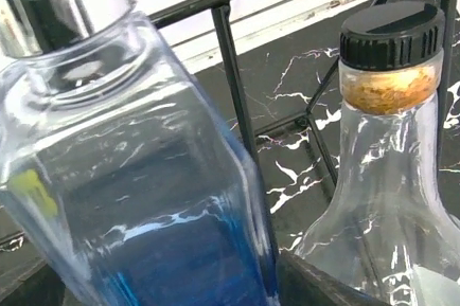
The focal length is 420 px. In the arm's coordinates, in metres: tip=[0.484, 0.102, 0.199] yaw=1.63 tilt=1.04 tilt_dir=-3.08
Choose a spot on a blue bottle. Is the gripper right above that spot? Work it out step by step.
Blue bottle: pixel (125, 177)
Going straight down, the gripper lands at: (170, 262)
Gap right in the image ≈ -0.008 m
Gap up in the image ≈ 0.017 m
Image right, in the arm's axes = (cos(yaw), sin(yaw)) = (cos(1.63), sin(1.63)) = (-0.059, 0.998)
Image up, in the arm's axes = (-sin(yaw), cos(yaw)) = (-0.998, -0.059)
Move = gap right × image right + gap up × image up = -0.008 × (-0.059, 0.998) + 0.017 × (-0.998, -0.059) = (-0.016, -0.009) m
Goal = tip + move = (0.484, 0.102) + (-0.016, -0.009) = (0.468, 0.093) m
Length of the move = √((-0.016)² + (-0.009)²) = 0.018 m
Lined up (within 0.02 m)? 0.018 < 0.02, so yes
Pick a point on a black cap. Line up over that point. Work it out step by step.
Black cap: pixel (393, 36)
Going straight down, the gripper lands at: (170, 262)
Gap right in the image ≈ 0.064 m
Gap up in the image ≈ 0.061 m
Image right, in the arm's axes = (cos(yaw), sin(yaw)) = (cos(1.63), sin(1.63)) = (-0.059, 0.998)
Image up, in the arm's axes = (-sin(yaw), cos(yaw)) = (-0.998, -0.059)
Move = gap right × image right + gap up × image up = 0.064 × (-0.059, 0.998) + 0.061 × (-0.998, -0.059) = (-0.065, 0.060) m
Goal = tip + move = (0.484, 0.102) + (-0.065, 0.060) = (0.419, 0.162) m
Length of the move = √((-0.065)² + 0.060²) = 0.088 m
Lined up before the move (within 0.02 m)? 0.088 ≥ 0.02, so no
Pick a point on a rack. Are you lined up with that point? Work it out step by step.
Rack: pixel (215, 1)
Going straight down, the gripper lands at: (170, 262)
Gap right in the image ≈ 0.015 m
Gap up in the image ≈ 0.081 m
Image right, in the arm's axes = (cos(yaw), sin(yaw)) = (cos(1.63), sin(1.63)) = (-0.059, 0.998)
Image up, in the arm's axes = (-sin(yaw), cos(yaw)) = (-0.998, -0.059)
Move = gap right × image right + gap up × image up = 0.015 × (-0.059, 0.998) + 0.081 × (-0.998, -0.059) = (-0.082, 0.010) m
Goal = tip + move = (0.484, 0.102) + (-0.082, 0.010) = (0.402, 0.112) m
Length of the move = √((-0.082)² + 0.010²) = 0.083 m
Lined up (within 0.02 m)? 0.083 ≥ 0.02, so no
